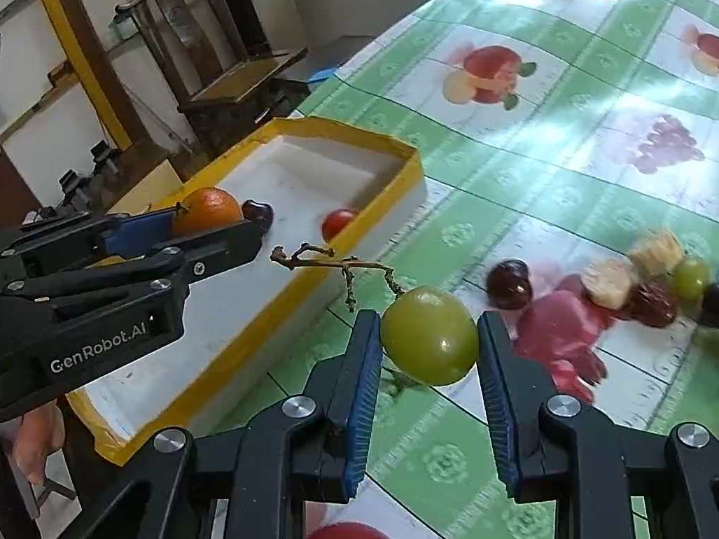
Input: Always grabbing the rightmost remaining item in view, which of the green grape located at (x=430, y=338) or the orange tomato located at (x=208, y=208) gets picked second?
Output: the orange tomato
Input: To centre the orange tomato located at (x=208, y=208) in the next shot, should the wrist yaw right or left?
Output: left
